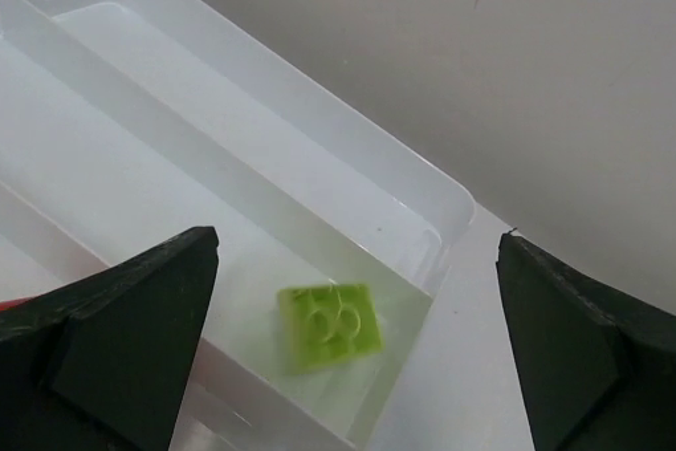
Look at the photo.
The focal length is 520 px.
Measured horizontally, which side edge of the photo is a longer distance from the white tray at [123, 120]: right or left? Right.
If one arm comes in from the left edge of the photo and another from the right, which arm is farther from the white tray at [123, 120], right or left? Right.
